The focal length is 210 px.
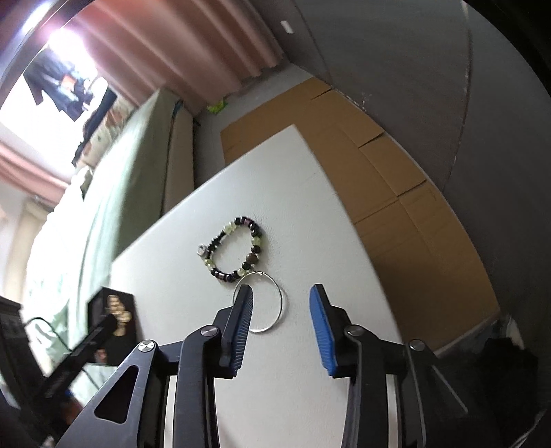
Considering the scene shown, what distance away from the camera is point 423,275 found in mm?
458

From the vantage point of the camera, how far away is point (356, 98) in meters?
0.70

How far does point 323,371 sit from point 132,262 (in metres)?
0.33

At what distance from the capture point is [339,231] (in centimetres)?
15.3

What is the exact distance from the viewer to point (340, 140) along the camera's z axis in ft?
2.37

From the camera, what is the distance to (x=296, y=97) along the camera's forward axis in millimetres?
945

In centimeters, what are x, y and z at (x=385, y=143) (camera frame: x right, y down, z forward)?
(37.8, -33.2, 62.9)

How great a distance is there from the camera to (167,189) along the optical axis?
2.237ft

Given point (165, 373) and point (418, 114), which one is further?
point (418, 114)

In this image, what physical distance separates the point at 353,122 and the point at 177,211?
29.94 inches

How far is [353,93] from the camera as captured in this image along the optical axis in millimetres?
685

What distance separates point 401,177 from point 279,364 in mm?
642

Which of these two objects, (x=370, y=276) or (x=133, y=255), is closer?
(x=370, y=276)

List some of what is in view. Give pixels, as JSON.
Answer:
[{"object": "small silver ring", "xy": [202, 249]}, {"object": "thin silver hoop", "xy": [276, 307]}]

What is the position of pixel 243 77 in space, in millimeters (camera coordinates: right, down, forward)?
(-241, -1107, 1154)

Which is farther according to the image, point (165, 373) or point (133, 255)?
point (133, 255)

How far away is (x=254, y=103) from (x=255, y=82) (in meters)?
0.32

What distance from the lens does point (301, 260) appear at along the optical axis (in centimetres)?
16.1
